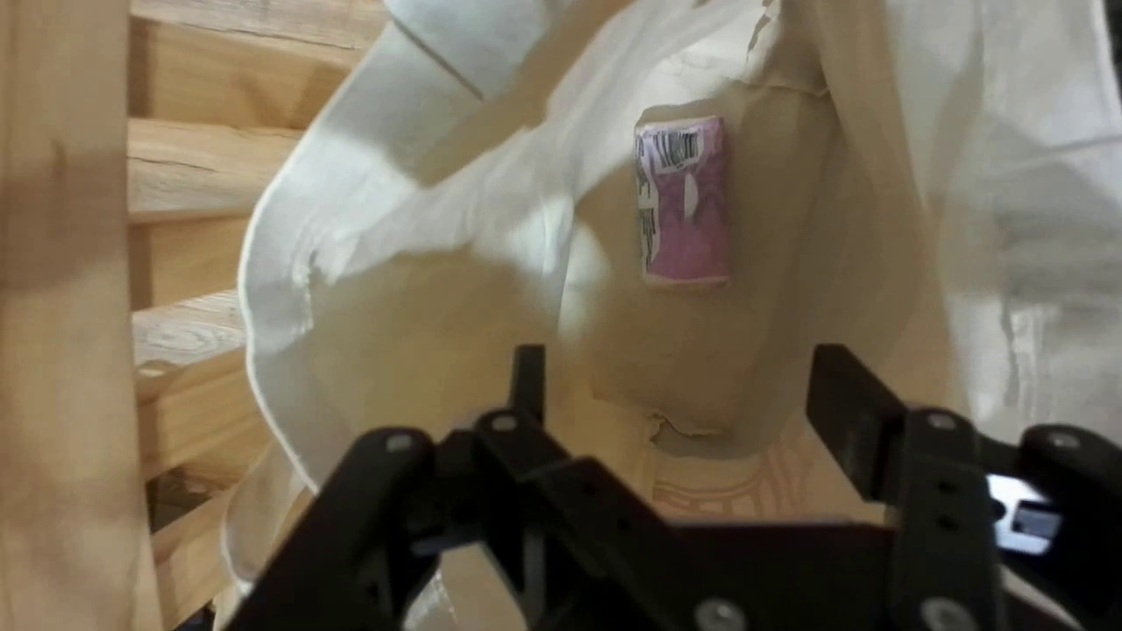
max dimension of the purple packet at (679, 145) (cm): 11.0
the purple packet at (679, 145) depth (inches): 16.9
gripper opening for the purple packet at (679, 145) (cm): 5.8
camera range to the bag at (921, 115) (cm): 16.5
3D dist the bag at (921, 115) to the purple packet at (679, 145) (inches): 10.7
